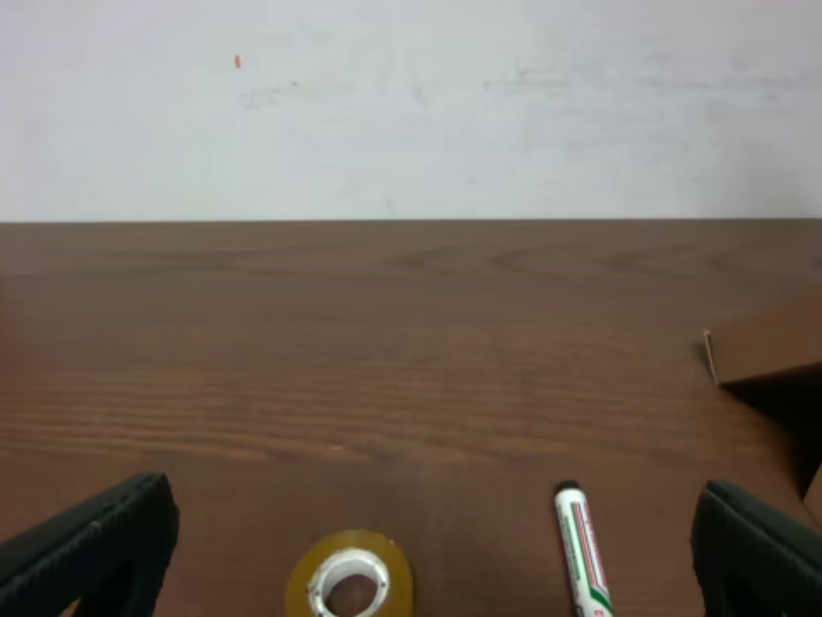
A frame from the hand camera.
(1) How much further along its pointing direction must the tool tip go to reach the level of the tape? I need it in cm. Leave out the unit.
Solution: 10.7
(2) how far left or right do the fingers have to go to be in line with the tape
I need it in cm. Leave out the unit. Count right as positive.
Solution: -3.2
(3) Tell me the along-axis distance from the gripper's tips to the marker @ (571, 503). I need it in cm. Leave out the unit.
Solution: 13.4
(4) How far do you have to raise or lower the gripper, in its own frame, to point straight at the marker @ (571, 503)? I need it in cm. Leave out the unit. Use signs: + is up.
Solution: -13.5
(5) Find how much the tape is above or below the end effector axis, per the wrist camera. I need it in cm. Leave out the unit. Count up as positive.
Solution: -13.7
